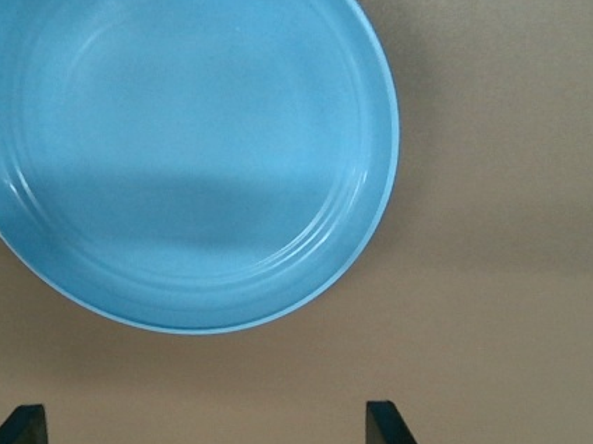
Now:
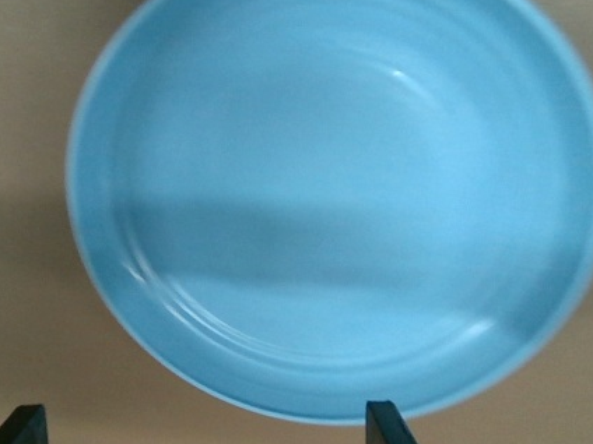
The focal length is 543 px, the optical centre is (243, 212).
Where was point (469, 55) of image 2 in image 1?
[283, 1]
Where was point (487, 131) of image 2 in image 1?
[307, 68]
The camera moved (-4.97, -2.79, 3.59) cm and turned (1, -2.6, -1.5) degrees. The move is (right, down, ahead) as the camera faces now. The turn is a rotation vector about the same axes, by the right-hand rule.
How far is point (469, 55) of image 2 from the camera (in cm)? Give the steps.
In image 1: (283, 1)
Lens distortion: small
With the camera's turn undone = (283, 1) rotated by (-1, 2.6, 1.5) degrees = (313, 12)
Disparity in x = 313 - 469 = -156 px
Pixels from centre = 313 - 243 = 70 px
Depth = (focal length * move right - pixels from centre * move ahead) / disparity = (543 * (-4.97) - 70 * 3.59) / (-156) = (-2698.71 - 251.3) / (-156) = -2950.01 / (-156) = 18.9 cm
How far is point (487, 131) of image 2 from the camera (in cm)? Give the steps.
In image 1: (307, 68)
Lens distortion: small
With the camera's turn undone = (307, 68) rotated by (-1, 2.6, 1.5) degrees = (335, 79)
Disparity in x = 335 - 487 = -152 px
Pixels from centre = 335 - 243 = 92 px
Depth = (focal length * move right - pixels from centre * move ahead) / disparity = (543 * (-4.97) - 92 * 3.59) / (-152) = (-2698.71 - 330.28) / (-152) = -3028.99 / (-152) = 19.9 cm
